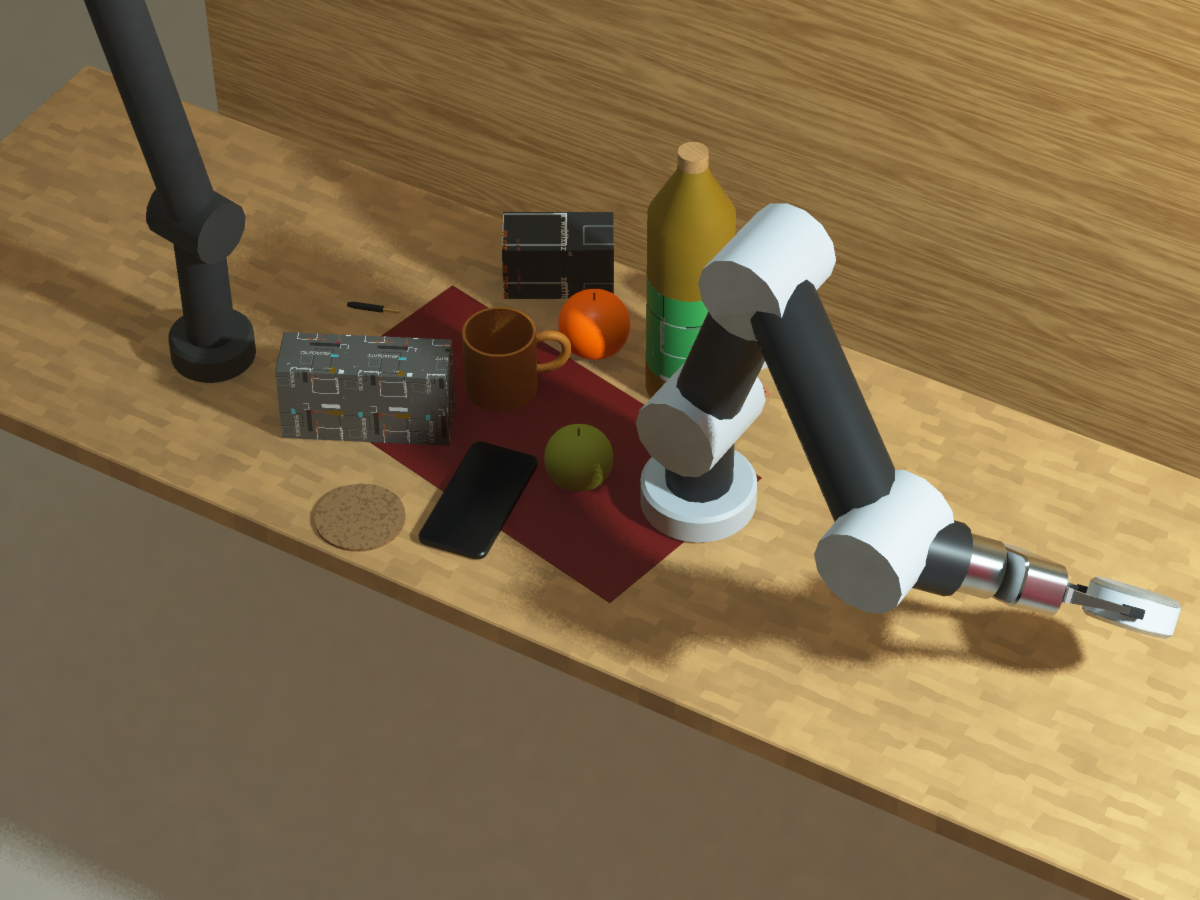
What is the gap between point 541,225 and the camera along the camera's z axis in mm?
3124

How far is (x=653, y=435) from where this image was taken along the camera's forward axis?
282.3 centimetres

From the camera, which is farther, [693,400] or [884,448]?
[693,400]

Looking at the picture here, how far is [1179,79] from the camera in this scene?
296.0cm

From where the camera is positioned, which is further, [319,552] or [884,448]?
[319,552]

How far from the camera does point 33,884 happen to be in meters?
3.489

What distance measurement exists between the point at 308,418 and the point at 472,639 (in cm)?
84.9

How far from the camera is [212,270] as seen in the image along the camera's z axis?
2970mm

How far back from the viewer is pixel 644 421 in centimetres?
281.8

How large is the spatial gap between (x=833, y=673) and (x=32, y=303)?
38.74 inches

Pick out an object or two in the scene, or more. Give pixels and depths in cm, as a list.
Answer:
- phone [478, 500]: 291.9 cm
- box [557, 254]: 310.1 cm

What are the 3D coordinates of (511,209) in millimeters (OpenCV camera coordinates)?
(-109, -296, 3599)

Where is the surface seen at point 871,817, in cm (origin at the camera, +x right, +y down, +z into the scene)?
(33.0, 44.7, 355.6)

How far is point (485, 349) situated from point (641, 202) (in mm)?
491

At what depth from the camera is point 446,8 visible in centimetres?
343.4

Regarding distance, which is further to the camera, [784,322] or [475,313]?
[475,313]

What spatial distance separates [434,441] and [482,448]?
0.167 ft

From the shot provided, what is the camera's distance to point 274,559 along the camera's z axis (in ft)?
12.676
